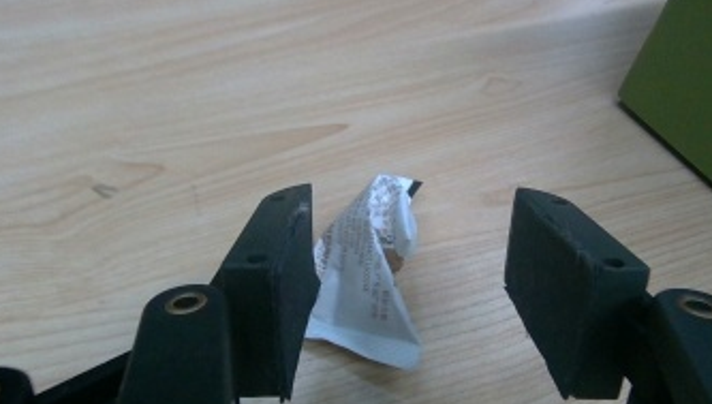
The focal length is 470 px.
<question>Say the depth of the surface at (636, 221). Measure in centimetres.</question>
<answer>approx. 16.0 centimetres</answer>
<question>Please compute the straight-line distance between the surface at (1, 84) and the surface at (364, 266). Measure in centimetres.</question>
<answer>approx. 19.3 centimetres</answer>
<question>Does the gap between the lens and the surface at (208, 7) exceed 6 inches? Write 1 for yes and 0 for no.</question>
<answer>1</answer>
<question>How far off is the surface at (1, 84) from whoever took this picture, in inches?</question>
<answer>approx. 8.2 inches</answer>
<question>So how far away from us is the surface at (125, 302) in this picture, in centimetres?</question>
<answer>approx. 14.2 centimetres</answer>
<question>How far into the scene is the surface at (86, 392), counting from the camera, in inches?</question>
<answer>approx. 2.5 inches</answer>
